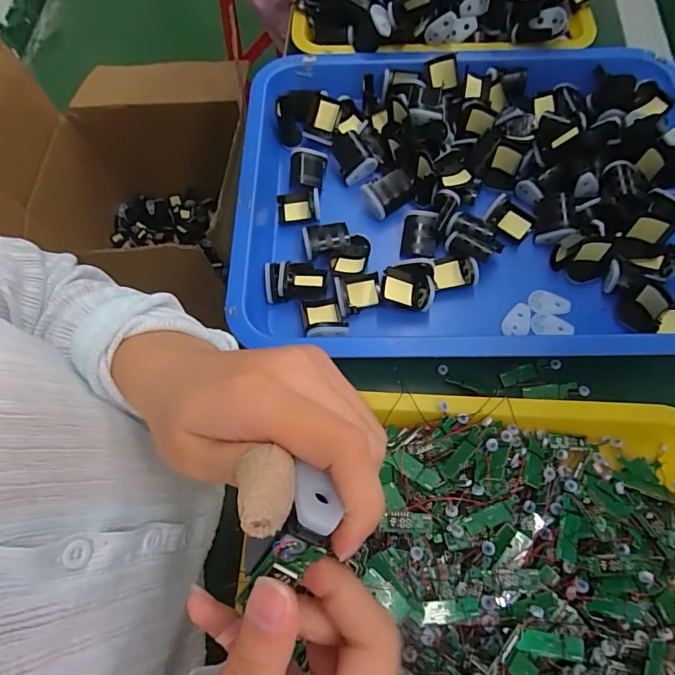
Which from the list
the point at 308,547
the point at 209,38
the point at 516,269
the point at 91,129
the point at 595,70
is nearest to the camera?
the point at 308,547

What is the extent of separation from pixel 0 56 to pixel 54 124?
0.126 meters

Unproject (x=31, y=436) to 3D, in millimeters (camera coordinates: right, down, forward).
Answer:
(-128, 42, 192)

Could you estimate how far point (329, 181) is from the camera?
18.53 inches

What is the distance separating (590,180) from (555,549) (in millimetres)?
324

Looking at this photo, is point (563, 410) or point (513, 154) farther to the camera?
point (513, 154)

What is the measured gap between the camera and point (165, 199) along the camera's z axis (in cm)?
126.6

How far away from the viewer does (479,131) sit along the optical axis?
1.493 feet

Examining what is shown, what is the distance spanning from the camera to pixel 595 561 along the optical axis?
0.930 ft

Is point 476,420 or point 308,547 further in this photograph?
point 476,420

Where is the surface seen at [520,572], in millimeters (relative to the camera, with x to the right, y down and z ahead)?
(116, 149, 276)

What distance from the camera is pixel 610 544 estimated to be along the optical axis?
0.952 ft

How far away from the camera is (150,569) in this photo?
0.728 ft

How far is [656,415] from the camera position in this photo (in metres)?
0.324

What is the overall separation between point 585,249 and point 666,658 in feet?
0.987

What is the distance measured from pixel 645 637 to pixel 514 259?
30.5 centimetres

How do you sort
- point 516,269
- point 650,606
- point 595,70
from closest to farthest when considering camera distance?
point 650,606 < point 516,269 < point 595,70

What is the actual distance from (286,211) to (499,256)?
211mm

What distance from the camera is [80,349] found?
0.745 feet

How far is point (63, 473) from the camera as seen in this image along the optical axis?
0.196 meters

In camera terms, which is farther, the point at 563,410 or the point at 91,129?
the point at 91,129

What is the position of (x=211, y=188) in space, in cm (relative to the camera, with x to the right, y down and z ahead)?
(-33.5, -39.6, 123.8)

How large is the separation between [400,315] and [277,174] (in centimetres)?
20.8
